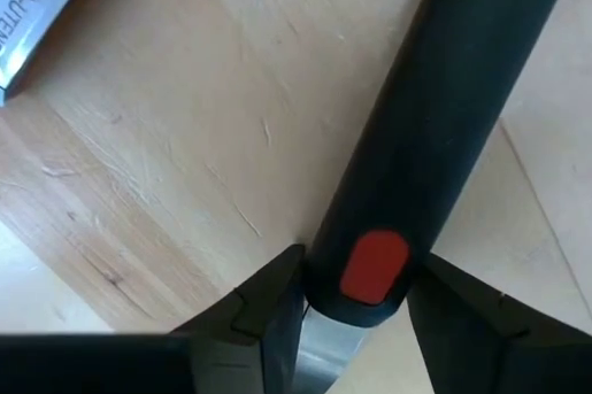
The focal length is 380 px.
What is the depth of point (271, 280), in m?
0.080
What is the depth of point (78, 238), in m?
0.102
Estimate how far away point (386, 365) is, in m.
0.118
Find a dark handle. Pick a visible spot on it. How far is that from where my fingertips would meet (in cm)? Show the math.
Where the fingertips would meet: at (357, 260), depth: about 10.9 cm
Dark handle: at (477, 24), depth: about 7.1 cm
Forward = object depth - fingertip depth = 7.1 - 10.9 = -3.8 cm
Right of the fingertips: about 1.9 cm
Down from the fingertips: about -5.1 cm
Total distance = sqrt(forward^2 + right^2 + down^2) = sqrt((-3.8)^2 + 1.9^2 + (-5.1)^2) = 6.6 cm
